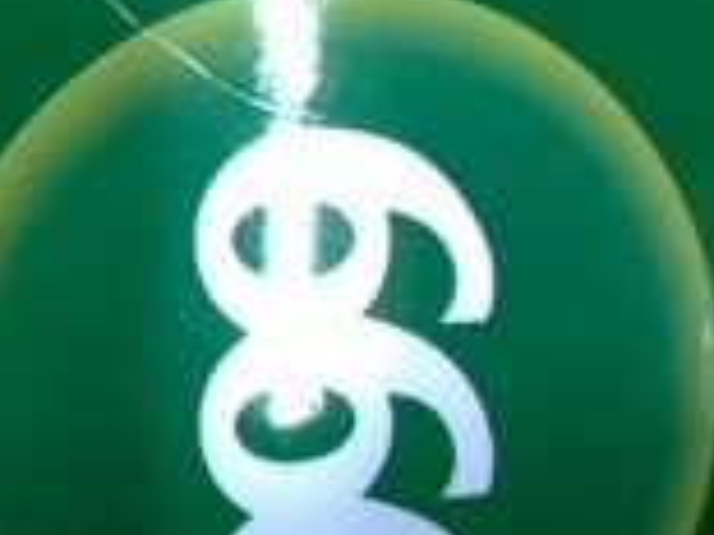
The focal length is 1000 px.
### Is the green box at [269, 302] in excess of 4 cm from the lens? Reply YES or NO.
YES

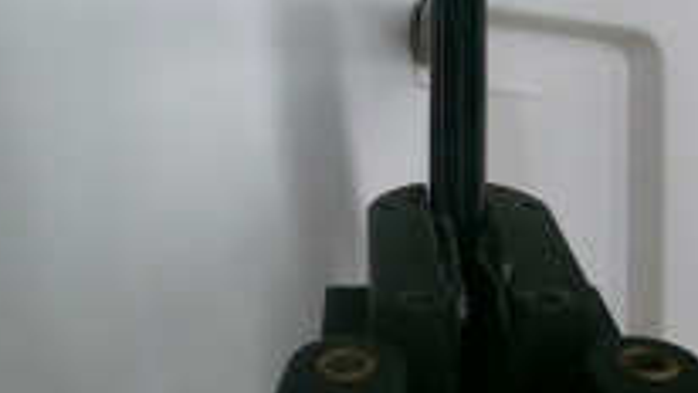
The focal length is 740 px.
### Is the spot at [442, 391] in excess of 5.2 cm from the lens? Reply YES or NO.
YES

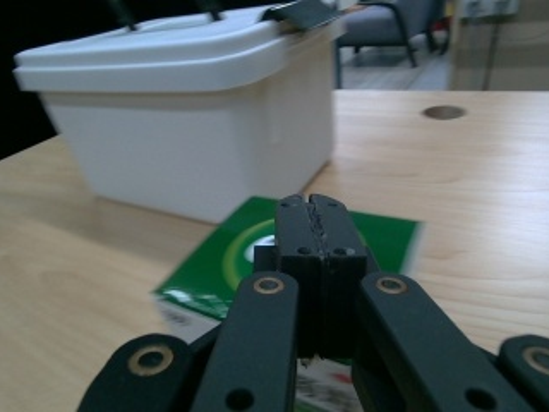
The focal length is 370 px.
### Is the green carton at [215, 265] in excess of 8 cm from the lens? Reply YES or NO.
YES

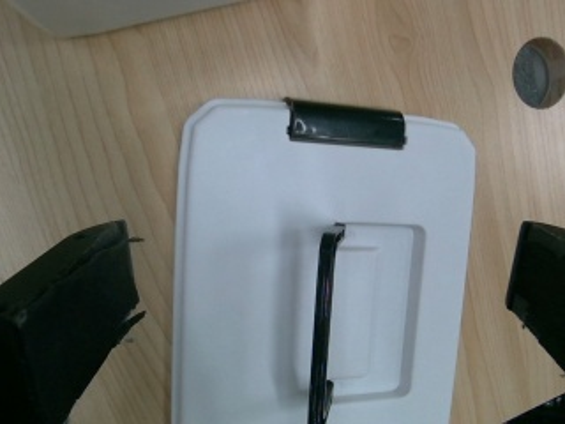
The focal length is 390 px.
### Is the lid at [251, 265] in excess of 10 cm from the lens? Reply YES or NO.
YES

